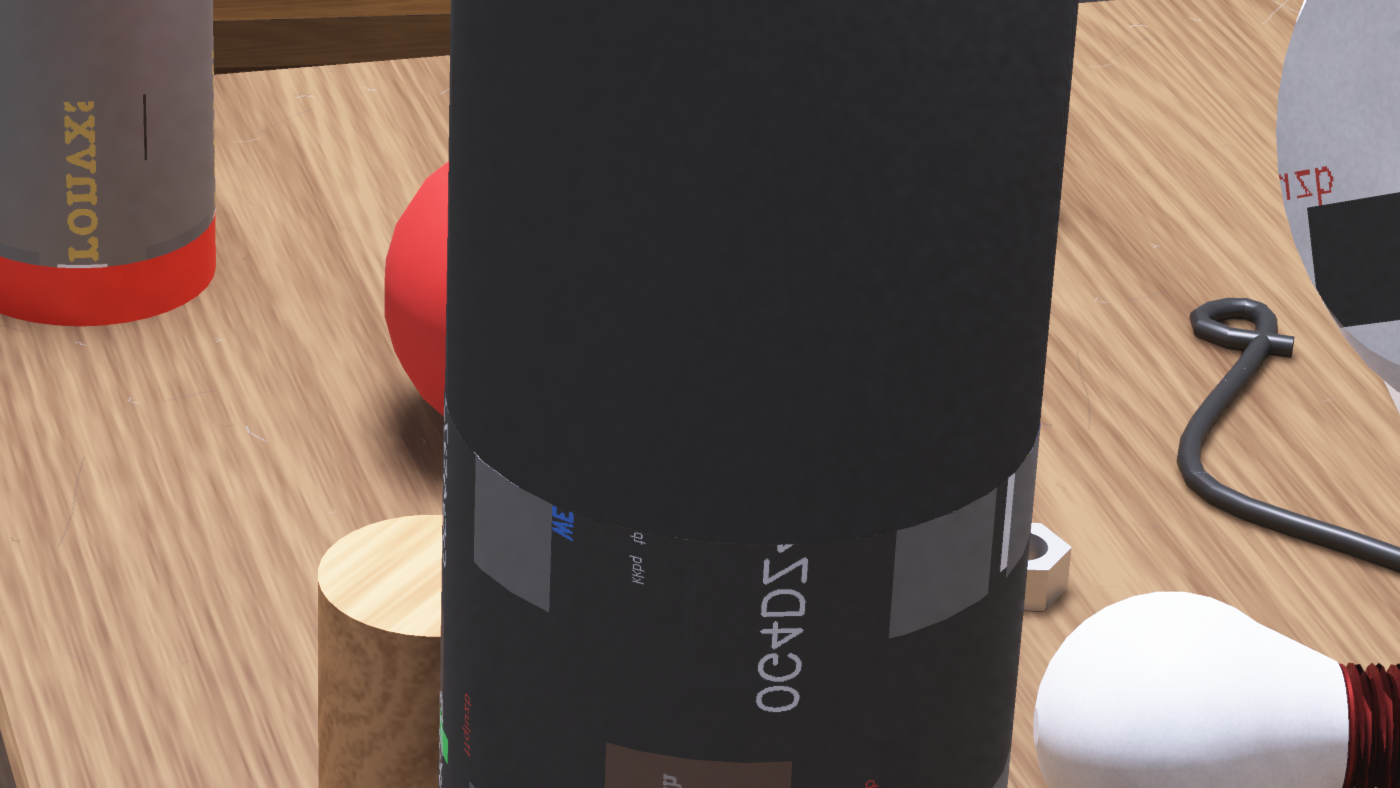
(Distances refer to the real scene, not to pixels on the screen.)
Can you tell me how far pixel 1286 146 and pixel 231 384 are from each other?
0.475 meters

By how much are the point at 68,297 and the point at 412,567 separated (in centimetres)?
28.0

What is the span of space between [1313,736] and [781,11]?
27.2 centimetres

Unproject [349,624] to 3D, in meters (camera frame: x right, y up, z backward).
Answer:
(-0.058, -0.038, -0.689)

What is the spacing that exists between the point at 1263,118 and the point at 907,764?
0.514m

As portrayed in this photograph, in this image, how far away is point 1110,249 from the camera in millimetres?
1022

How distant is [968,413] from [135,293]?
0.414m

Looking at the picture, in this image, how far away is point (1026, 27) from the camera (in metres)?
0.563

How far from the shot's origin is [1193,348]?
3.208ft

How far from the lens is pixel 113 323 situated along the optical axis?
965 millimetres

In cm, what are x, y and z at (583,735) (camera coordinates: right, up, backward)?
(-1.7, -4.9, -60.4)

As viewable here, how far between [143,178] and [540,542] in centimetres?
37.9

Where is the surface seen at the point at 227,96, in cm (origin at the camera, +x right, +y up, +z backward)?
(-12.1, 7.6, -107.9)

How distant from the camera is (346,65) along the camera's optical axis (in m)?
1.099

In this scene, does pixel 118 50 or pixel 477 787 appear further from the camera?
pixel 118 50

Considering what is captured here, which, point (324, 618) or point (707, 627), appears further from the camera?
point (324, 618)

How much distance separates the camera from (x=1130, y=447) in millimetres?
934

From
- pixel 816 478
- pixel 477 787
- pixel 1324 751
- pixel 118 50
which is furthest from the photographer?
pixel 118 50

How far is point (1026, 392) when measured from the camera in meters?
0.600

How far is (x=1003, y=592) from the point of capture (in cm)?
61.3

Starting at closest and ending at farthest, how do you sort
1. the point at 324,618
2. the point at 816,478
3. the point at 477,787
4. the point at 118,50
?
the point at 816,478
the point at 477,787
the point at 324,618
the point at 118,50

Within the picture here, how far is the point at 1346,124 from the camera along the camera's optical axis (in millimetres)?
492
